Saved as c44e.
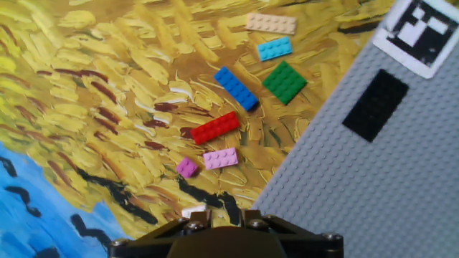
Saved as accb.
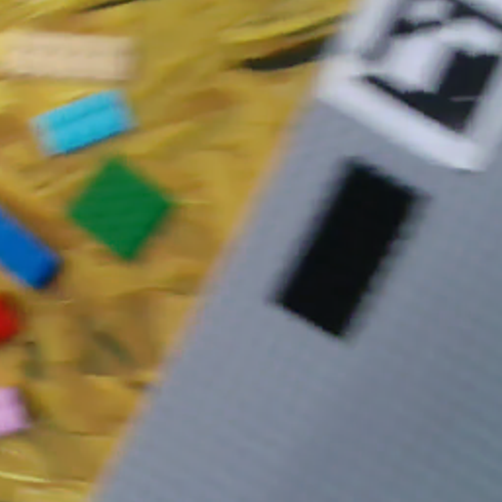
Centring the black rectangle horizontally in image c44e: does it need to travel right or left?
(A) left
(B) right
A

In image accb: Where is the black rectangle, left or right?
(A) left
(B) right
B

